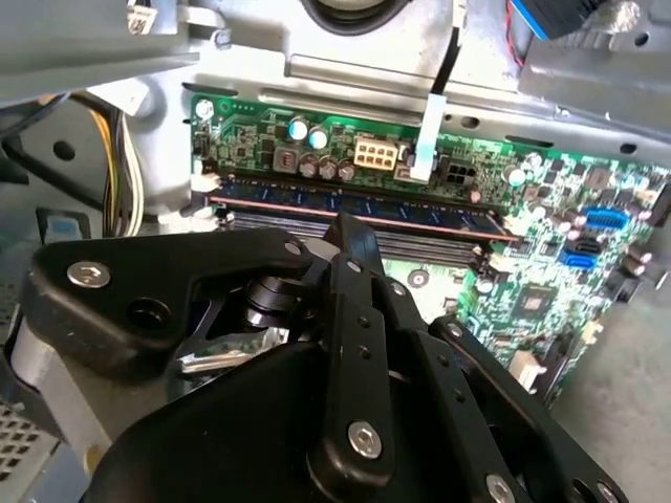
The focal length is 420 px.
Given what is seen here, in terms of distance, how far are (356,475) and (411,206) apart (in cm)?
15.2

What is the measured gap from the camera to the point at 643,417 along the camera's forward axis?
0.22 m

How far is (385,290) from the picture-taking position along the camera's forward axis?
12.0 centimetres

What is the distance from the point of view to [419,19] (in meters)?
0.18

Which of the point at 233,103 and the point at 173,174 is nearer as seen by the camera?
the point at 233,103

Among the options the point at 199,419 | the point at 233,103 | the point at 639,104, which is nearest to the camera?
the point at 199,419

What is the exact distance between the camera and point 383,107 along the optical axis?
199 mm

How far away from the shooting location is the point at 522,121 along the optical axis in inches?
8.01

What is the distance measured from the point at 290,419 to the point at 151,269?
0.04 m

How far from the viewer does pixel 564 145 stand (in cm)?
20.8

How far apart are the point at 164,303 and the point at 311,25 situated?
16.0 centimetres

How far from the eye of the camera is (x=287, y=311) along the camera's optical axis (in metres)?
0.11

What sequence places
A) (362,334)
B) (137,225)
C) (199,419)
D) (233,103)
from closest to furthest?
(199,419)
(362,334)
(233,103)
(137,225)

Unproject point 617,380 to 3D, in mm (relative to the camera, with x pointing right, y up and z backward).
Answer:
(164, -76, -238)

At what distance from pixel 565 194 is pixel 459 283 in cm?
7.1

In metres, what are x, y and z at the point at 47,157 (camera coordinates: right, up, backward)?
(-0.143, 0.046, -0.205)

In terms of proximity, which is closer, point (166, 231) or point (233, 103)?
point (233, 103)

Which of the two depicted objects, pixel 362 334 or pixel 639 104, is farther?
pixel 639 104

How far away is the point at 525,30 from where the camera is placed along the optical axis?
0.610 ft

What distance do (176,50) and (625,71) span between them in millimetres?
156

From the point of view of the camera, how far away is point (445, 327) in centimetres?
11.5

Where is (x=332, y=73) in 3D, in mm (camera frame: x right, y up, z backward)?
(-1, 83, -194)

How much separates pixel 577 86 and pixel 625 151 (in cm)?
8.5
